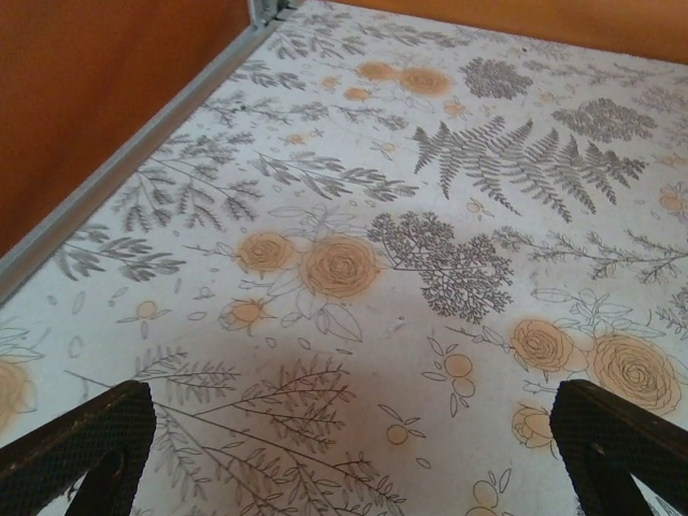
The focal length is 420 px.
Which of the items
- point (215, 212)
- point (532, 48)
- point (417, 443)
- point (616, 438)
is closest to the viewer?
point (616, 438)

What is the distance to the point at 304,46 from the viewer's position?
366mm

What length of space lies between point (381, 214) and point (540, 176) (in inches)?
4.35

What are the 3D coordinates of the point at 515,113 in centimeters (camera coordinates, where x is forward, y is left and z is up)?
(31.1, -12.7, 10.7)

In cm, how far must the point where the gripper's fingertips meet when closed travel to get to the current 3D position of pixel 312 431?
8.7

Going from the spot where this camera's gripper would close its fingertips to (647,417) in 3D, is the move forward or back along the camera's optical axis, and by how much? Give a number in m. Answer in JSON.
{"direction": "back", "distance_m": 0.026}

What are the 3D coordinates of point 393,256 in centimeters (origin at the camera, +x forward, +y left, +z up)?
(22.8, -2.7, 0.0)

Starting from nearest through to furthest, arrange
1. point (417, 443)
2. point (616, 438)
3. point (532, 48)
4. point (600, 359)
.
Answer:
point (616, 438)
point (417, 443)
point (600, 359)
point (532, 48)

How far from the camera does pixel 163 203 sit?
0.25 m

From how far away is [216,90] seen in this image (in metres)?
0.32

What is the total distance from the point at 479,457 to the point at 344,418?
56mm

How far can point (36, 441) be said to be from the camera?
0.07 m

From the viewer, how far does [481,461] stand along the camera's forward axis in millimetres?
166

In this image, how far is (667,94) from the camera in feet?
1.09

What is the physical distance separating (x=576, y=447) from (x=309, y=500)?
107mm

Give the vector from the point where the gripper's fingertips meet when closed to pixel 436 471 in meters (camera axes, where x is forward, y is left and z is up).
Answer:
(0.068, -0.035, -0.051)

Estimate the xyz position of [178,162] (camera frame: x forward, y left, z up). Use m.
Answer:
(0.271, 0.107, 0.061)

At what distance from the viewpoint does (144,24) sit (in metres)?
0.33

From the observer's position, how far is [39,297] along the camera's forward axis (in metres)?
0.21

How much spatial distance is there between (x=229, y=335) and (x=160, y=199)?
106 mm

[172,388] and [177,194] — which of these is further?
[177,194]

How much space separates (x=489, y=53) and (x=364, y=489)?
0.36 meters

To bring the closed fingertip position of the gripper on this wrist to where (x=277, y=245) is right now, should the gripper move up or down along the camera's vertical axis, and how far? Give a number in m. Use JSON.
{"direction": "up", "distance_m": 0.039}

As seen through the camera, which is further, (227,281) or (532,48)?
(532,48)

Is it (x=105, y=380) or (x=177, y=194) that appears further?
(x=177, y=194)

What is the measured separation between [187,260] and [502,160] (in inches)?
8.16

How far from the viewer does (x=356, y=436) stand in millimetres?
171
